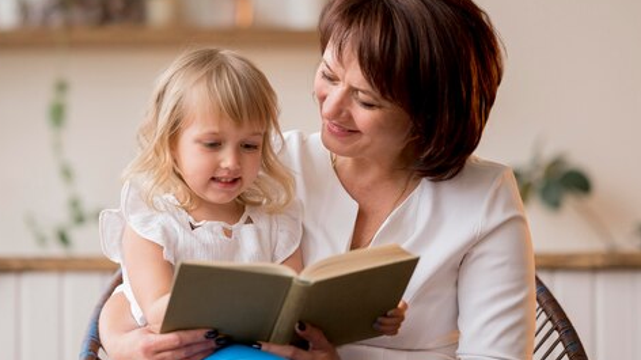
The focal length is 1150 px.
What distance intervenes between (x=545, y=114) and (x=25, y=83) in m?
1.62

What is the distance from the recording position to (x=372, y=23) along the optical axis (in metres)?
1.73

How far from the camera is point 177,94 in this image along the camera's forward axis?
1675 millimetres

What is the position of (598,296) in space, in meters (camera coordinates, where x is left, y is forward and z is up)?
(-0.69, 2.86, -0.29)

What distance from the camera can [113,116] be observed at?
11.7 feet

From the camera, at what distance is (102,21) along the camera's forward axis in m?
3.50

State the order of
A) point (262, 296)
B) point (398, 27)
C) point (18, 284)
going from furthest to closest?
point (18, 284), point (398, 27), point (262, 296)

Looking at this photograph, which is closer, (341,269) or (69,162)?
(341,269)

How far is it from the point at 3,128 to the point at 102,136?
1.01ft

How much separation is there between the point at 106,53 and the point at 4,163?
1.53 ft

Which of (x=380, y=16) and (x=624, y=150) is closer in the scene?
(x=380, y=16)

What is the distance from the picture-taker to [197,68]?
1686mm

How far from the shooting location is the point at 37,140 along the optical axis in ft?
11.7

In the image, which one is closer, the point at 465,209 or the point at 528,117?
the point at 465,209

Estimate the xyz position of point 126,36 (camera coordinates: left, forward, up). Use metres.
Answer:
(0.58, 3.47, 0.43)

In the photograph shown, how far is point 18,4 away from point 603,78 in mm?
1814

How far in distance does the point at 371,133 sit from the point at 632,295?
1.37 meters

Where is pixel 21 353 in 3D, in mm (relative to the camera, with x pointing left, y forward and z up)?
(744, 2845, -432)

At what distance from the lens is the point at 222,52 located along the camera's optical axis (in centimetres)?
174

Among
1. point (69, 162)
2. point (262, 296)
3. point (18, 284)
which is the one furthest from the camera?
point (69, 162)

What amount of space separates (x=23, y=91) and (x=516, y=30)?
1.54 metres

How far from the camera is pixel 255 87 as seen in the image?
1681 millimetres

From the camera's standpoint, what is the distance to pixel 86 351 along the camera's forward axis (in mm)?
1843
